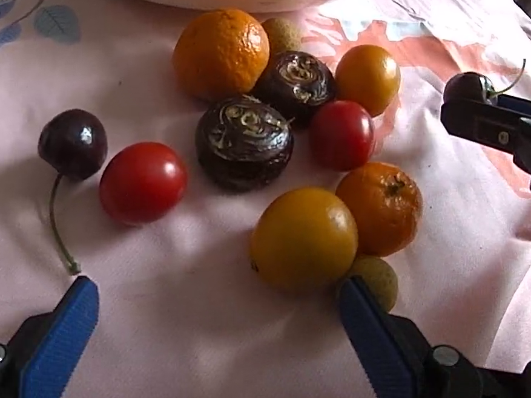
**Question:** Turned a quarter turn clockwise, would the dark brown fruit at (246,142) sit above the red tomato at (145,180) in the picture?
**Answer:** No.

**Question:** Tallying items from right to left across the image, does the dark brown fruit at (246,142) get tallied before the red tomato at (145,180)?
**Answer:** Yes.

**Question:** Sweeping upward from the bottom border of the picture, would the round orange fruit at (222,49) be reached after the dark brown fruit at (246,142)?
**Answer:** Yes.

